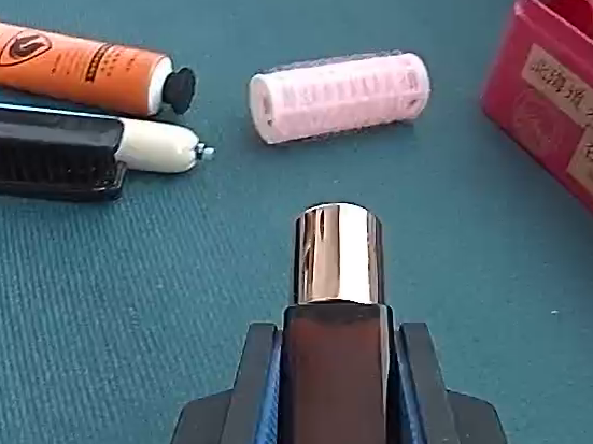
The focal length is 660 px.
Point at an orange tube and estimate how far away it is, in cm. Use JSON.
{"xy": [62, 67], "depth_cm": 24.1}
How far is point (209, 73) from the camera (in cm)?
27.9
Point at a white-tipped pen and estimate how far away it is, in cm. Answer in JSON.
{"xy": [165, 147], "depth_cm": 22.4}
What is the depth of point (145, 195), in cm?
22.2
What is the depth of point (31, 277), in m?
0.19
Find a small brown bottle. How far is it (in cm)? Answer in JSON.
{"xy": [339, 384], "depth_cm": 10.2}
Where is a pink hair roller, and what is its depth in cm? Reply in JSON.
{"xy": [339, 101], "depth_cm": 25.0}
